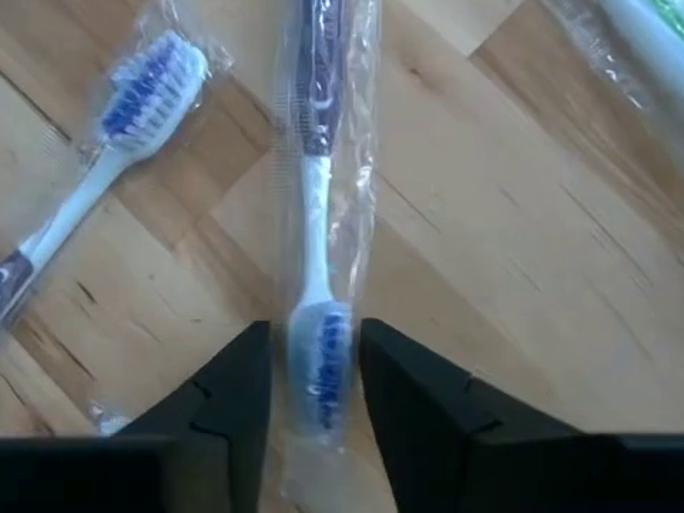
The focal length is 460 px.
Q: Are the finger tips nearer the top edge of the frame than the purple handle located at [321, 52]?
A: No.
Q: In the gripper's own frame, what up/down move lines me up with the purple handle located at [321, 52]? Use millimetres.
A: 63 up
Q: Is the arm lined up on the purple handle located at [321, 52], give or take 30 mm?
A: No.
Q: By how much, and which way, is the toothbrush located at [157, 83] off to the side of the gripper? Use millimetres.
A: 39 left
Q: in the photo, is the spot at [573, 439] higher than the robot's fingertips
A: No.
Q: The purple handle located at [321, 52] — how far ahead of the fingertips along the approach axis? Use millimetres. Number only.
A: 26
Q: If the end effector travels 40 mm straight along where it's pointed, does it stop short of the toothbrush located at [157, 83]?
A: No.
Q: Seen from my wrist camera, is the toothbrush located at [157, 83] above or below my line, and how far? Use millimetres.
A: 56 up
